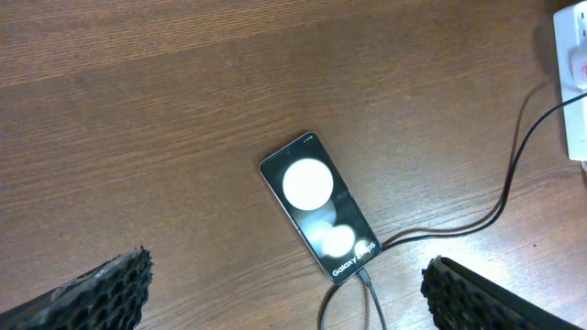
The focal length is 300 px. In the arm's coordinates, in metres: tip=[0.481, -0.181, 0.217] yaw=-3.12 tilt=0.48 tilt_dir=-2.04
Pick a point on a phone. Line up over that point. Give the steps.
Phone: at (298, 170)
Where the gripper would land: (241, 190)
Gap right in the image ≈ 0.057 m
Gap up in the image ≈ 0.022 m
Image right, in the arm's axes = (cos(yaw), sin(yaw)) = (cos(-3.12), sin(-3.12)) = (-1.000, -0.022)
Image up, in the arm's axes = (-sin(yaw), cos(yaw)) = (0.022, -1.000)
Move = gap right * image right + gap up * image up = 0.057 * (-1.000, -0.022) + 0.022 * (0.022, -1.000) = (-0.057, -0.023) m
Goal = tip + move = (0.481, -0.181) + (-0.057, -0.023) = (0.424, -0.204) m
Distance to move = sqrt((-0.057)^2 + (-0.023)^2) = 0.061 m
Lined up already (within 0.02 m)? 0.061 >= 0.02, so no
